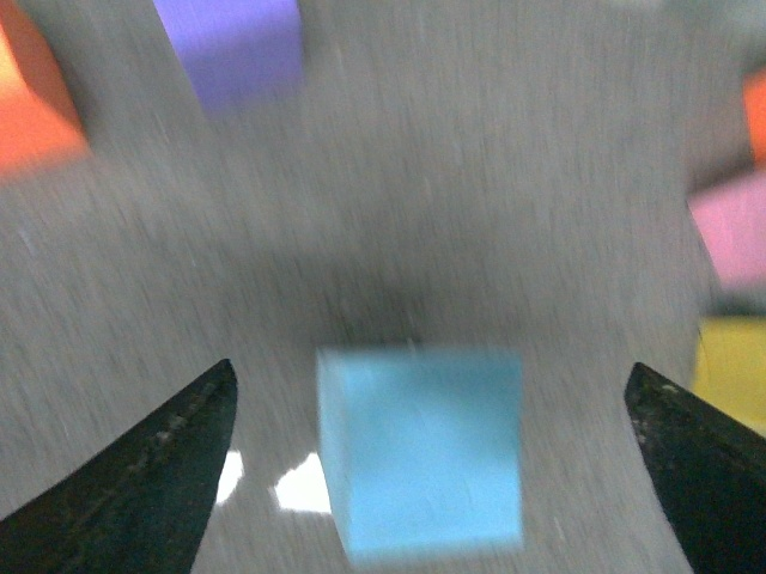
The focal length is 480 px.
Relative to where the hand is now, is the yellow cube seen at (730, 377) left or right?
right
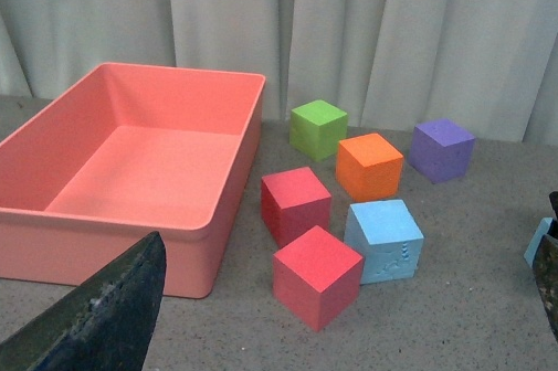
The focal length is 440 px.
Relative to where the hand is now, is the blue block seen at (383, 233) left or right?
right
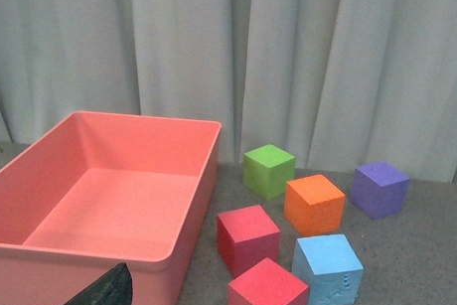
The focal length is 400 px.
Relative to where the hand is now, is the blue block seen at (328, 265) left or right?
right
